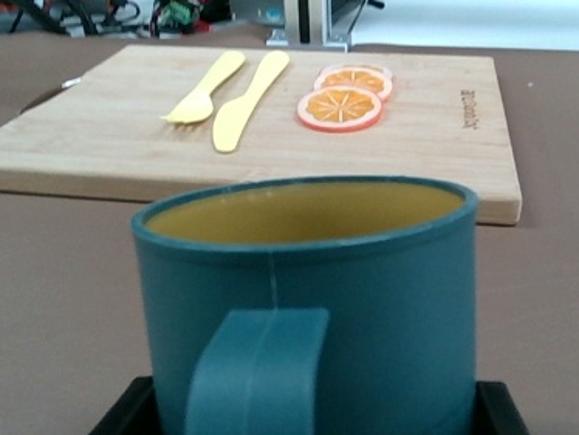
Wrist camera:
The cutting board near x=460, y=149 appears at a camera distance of 13.7 inches.
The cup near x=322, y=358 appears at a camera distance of 4.3 inches.
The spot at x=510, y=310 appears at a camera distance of 9.8 inches.
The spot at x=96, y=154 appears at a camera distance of 14.7 inches.
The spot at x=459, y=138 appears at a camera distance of 14.2 inches.
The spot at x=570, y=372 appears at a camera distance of 8.6 inches.
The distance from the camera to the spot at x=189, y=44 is 24.6 inches.
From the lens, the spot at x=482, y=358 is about 9.0 inches away.
